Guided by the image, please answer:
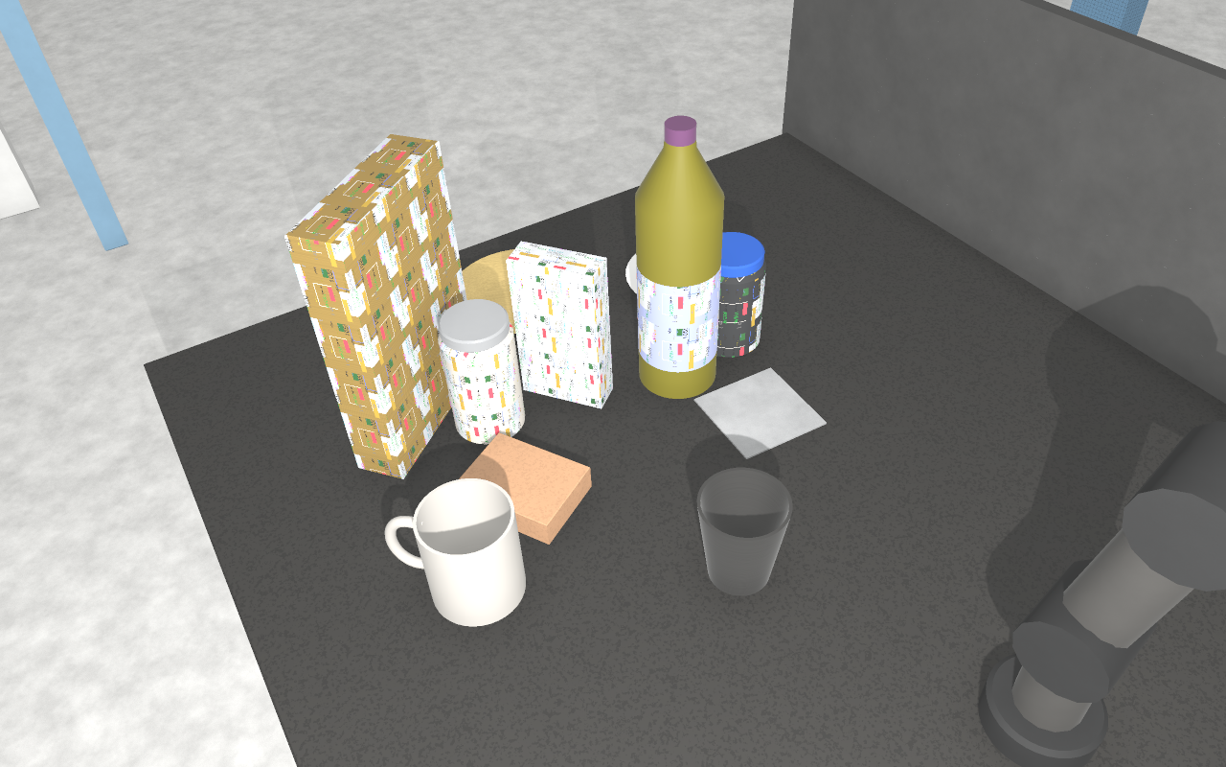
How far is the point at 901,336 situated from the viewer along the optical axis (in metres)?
1.132

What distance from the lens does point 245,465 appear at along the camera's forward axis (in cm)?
101.6

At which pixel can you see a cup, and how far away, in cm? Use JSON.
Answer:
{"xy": [743, 516], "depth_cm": 88.8}

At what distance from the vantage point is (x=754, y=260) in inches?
40.69

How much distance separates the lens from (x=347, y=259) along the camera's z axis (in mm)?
811

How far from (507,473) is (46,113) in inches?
77.73

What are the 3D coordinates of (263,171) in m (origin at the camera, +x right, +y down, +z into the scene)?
(-1.036, -0.630, 2.843)

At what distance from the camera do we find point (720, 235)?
3.124 feet

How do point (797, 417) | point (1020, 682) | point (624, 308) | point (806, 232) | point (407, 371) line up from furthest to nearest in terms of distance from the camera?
point (806, 232) → point (624, 308) → point (797, 417) → point (407, 371) → point (1020, 682)

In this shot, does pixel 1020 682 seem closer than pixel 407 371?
Yes

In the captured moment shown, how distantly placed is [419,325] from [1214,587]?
27.49 inches

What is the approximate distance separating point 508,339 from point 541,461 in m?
0.127

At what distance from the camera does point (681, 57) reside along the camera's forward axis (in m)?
3.317

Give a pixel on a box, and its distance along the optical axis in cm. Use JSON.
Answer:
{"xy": [533, 483], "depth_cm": 94.3}

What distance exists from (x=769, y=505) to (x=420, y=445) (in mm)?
379

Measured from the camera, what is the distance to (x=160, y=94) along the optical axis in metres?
3.250

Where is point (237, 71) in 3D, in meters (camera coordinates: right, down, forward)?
(-1.319, -1.094, 3.363)

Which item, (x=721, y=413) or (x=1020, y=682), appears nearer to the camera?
(x=1020, y=682)

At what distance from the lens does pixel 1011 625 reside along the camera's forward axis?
0.841 m
